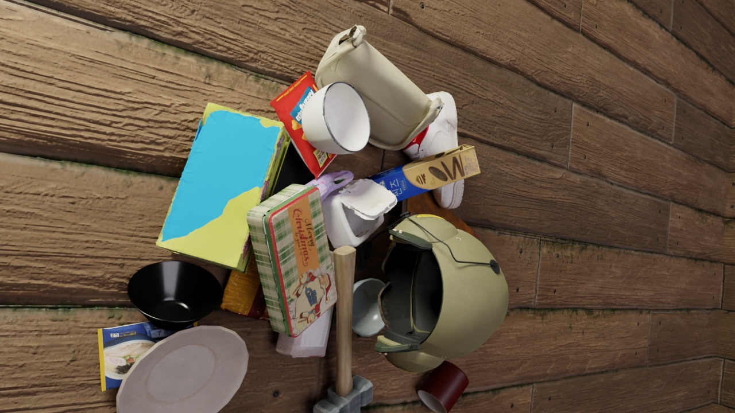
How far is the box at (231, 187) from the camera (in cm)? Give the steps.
Endpoints: (250, 113), (199, 259)
True size ≈ 22.2 cm
Size in the image = √((250 - 199)² + (259 - 113)²) = 155 px
Focal length ≈ 530 px
Depth = focal length · true size / size in the image = 530 · 22.2 / 155 = 75.9 cm
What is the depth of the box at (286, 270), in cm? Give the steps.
Endpoints: (278, 192), (305, 329)
True size ≈ 20.4 cm
Size in the image = √((305 - 278)² + (329 - 192)²) = 140 px
Depth = focal length · true size / size in the image = 530 · 20.4 / 140 = 77.2 cm
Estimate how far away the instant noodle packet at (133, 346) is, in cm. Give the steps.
Endpoints: (97, 332), (174, 332)
True size ≈ 10.9 cm
Size in the image = 174 - 97 = 77 px
Depth = focal length · true size / size in the image = 530 · 10.9 / 77 = 75.0 cm
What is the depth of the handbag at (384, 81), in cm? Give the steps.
Endpoints: (330, 42), (422, 131)
True size ≈ 22.0 cm
Size in the image = √((422 - 330)² + (131 - 42)²) = 128 px
Depth = focal length · true size / size in the image = 530 · 22.0 / 128 = 91.1 cm
